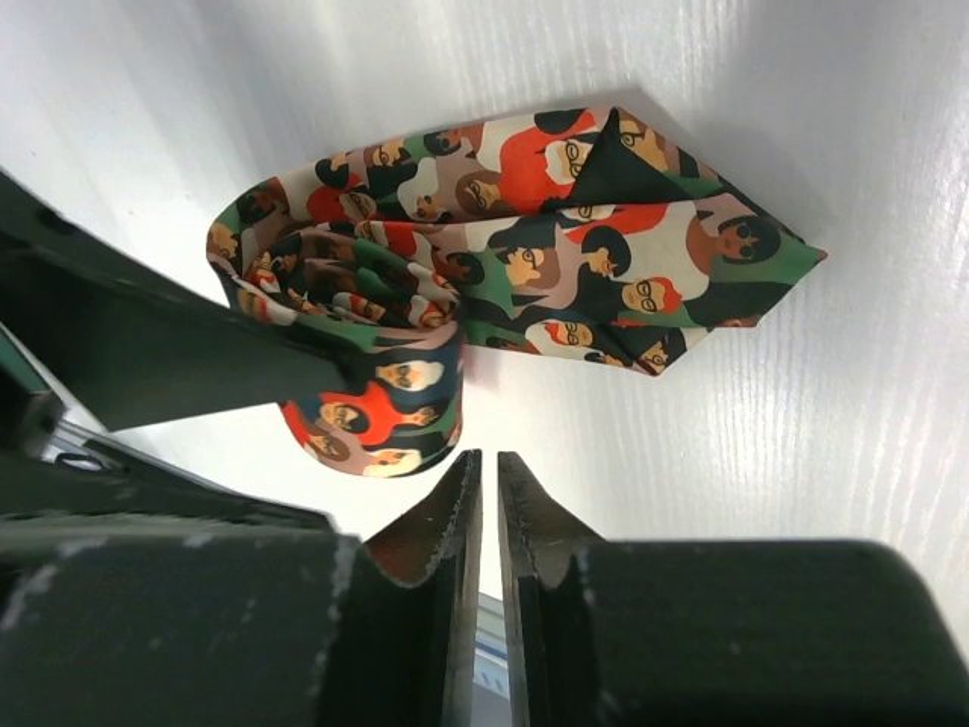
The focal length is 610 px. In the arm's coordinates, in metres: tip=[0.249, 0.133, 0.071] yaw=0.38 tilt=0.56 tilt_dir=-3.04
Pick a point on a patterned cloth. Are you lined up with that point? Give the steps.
Patterned cloth: at (556, 234)
Going straight down, the gripper lands at: (588, 296)
Gap right in the picture ≈ -0.012 m
Gap up in the picture ≈ 0.020 m
Picture right, in the arm's axes = (cos(yaw), sin(yaw)) = (cos(0.38), sin(0.38)) = (0.929, 0.371)
Picture up, in the arm's axes = (-sin(yaw), cos(yaw)) = (-0.371, 0.929)
Move = gap right × picture right + gap up × picture up = -0.012 × (0.929, 0.371) + 0.020 × (-0.371, 0.929) = (-0.019, 0.014) m
Goal = tip + move = (0.249, 0.133) + (-0.019, 0.014) = (0.230, 0.147) m
Length of the move = √((-0.019)² + 0.014²) = 0.024 m
Lined up (within 0.02 m)? 0.024 ≥ 0.02, so no
